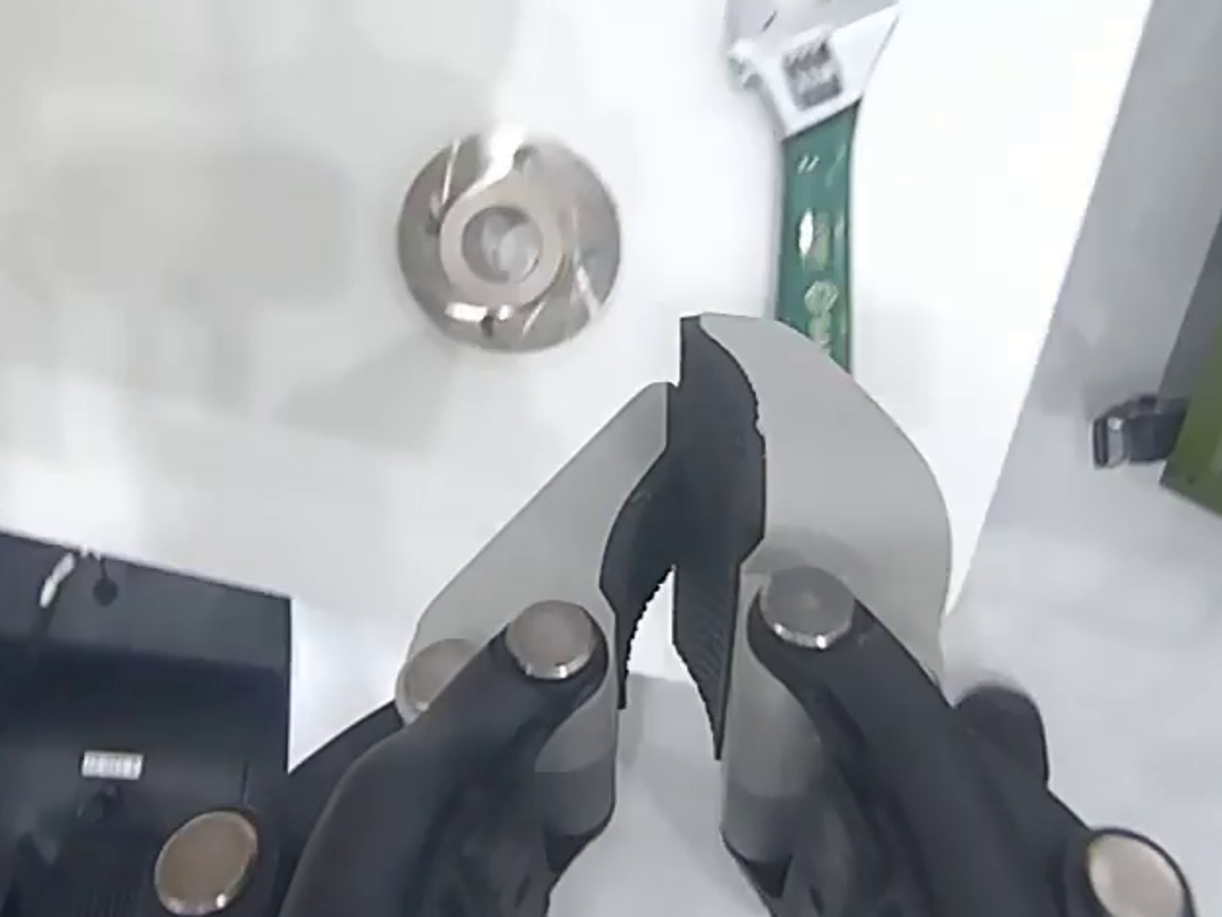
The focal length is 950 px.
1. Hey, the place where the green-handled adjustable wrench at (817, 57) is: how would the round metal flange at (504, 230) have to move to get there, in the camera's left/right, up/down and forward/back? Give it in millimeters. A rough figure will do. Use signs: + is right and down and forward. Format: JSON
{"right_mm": 78, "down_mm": -45, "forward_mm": 2}
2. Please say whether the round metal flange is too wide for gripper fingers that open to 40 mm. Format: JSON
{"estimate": true}
